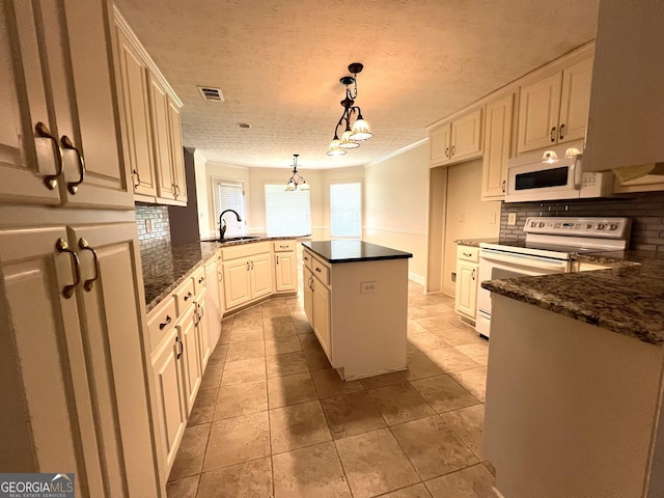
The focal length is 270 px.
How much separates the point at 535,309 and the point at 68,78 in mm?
1430

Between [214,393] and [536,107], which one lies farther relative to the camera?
[536,107]

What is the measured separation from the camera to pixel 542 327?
83 centimetres

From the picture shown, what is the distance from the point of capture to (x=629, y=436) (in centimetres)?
63

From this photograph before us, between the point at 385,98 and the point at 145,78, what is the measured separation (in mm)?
2023

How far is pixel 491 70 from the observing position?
2203 mm

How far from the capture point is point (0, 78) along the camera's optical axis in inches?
17.8

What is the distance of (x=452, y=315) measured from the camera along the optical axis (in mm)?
3275

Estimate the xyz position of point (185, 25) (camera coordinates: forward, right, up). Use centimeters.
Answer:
(160, -89, 135)

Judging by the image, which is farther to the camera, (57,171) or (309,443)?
(309,443)

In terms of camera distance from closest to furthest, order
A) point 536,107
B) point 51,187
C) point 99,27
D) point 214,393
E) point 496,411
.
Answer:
point 51,187 < point 99,27 < point 496,411 < point 214,393 < point 536,107

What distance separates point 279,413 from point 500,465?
1234 millimetres

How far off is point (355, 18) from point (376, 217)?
4498mm

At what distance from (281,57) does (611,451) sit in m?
2.54

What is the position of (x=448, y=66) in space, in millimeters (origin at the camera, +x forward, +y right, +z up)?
(2121, 932, 1454)

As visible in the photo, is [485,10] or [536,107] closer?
[485,10]

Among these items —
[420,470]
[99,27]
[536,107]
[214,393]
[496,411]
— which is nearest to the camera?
[99,27]

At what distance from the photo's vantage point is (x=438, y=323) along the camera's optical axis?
3082 millimetres

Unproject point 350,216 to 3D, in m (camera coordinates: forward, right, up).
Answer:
(6.60, 0.45, 0.81)

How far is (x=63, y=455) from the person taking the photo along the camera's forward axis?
548 mm

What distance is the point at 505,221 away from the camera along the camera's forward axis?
9.73 ft

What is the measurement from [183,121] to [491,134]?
3466mm

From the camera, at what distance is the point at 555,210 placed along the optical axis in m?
2.46
